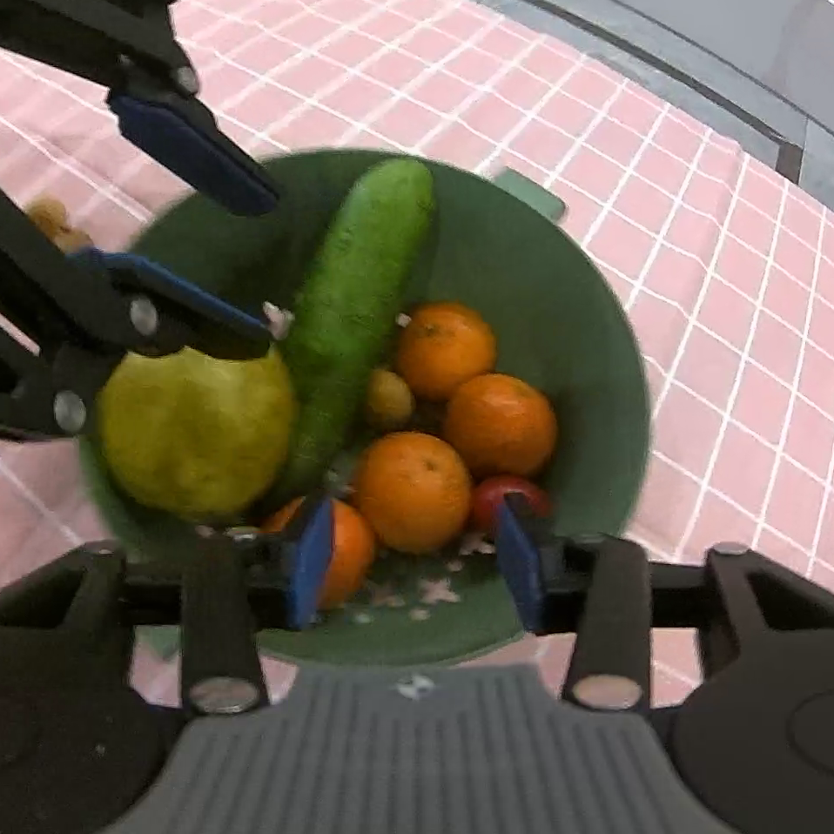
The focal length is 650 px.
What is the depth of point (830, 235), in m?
0.421
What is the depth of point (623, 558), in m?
0.096
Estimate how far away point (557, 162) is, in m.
0.395
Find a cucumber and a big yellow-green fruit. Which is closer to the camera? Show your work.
Cucumber: at (359, 297), depth ≈ 23.1 cm
Big yellow-green fruit: at (193, 436), depth ≈ 17.3 cm
Compare the depths: 17.3 < 23.1
Closer: big yellow-green fruit
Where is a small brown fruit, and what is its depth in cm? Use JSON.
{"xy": [389, 399], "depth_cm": 26.2}
